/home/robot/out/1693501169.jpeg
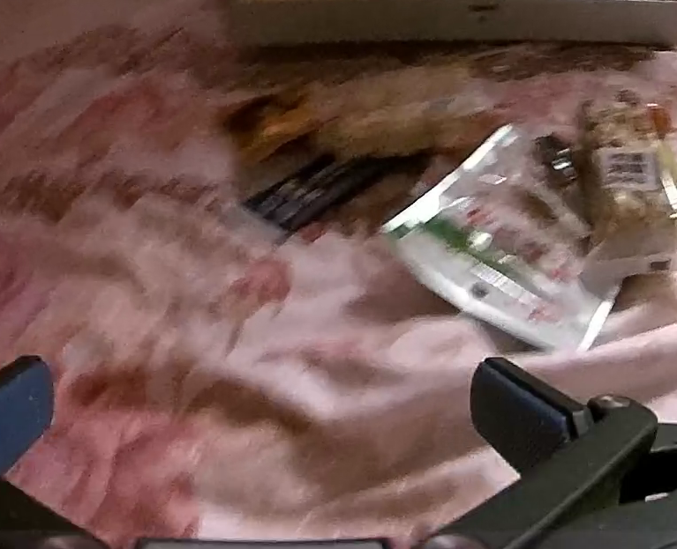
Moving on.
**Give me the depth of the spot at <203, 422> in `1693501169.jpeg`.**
approx. 22.6 centimetres

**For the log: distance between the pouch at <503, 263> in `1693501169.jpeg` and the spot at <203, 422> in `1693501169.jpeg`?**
approx. 13.9 centimetres

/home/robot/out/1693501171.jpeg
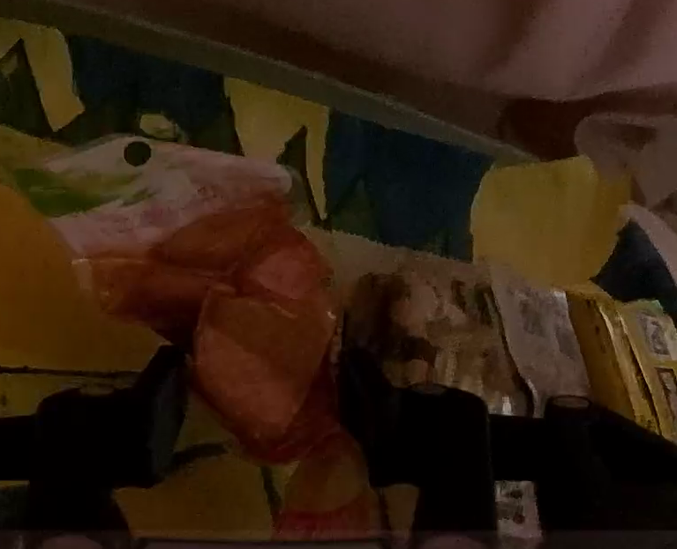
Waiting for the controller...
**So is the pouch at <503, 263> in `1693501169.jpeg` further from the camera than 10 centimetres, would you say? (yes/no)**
yes

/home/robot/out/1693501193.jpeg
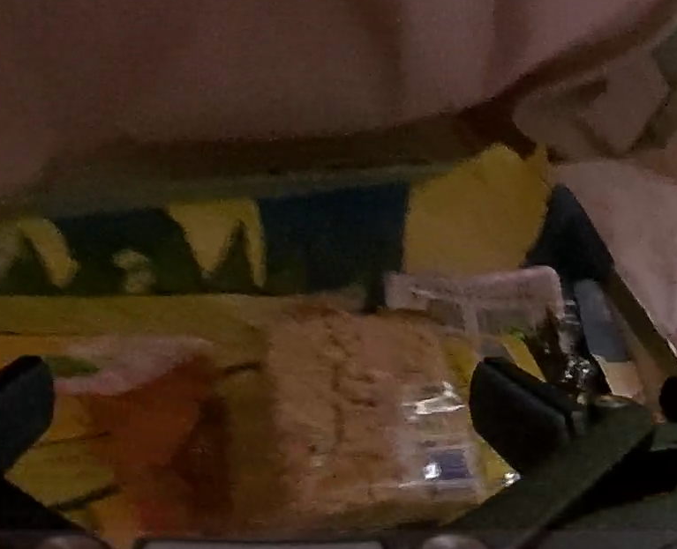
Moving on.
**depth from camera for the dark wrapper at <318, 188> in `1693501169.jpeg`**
approx. 34.6 centimetres

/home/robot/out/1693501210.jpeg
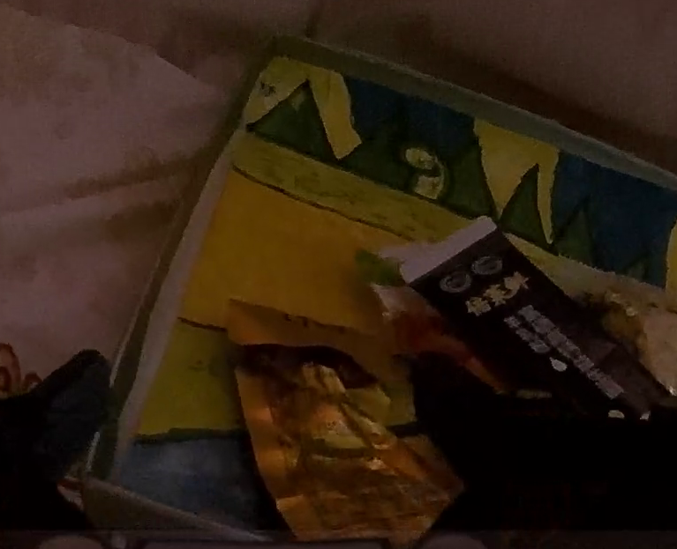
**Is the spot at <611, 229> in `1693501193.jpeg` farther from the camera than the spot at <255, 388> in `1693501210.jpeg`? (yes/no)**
yes

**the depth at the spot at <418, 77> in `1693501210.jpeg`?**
approx. 34.3 centimetres

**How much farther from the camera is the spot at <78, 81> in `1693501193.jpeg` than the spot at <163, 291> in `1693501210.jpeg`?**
24.4 centimetres

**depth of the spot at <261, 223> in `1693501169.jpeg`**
approx. 33.2 centimetres

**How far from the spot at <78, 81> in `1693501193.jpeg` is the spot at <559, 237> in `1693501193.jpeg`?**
approx. 36.2 centimetres

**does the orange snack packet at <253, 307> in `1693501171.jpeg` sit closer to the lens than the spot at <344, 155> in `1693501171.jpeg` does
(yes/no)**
yes

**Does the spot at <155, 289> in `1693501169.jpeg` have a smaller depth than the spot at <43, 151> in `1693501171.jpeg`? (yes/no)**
no

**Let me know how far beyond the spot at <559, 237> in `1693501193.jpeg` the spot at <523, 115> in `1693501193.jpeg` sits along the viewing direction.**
approx. 9.7 centimetres

